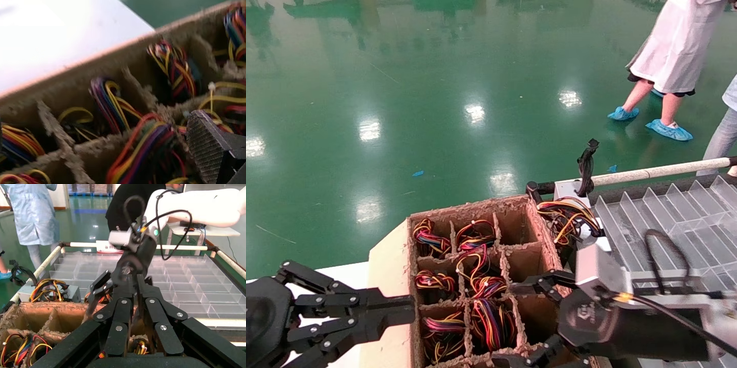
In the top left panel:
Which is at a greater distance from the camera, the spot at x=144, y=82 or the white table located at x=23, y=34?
the white table located at x=23, y=34
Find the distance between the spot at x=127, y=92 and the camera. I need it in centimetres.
32.7 centimetres
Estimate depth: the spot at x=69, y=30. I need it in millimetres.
813 millimetres
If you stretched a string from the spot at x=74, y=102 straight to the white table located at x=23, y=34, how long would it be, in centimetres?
57.9 centimetres
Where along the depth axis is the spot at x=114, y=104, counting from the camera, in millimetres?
273 millimetres
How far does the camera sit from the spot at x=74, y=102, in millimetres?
310 millimetres
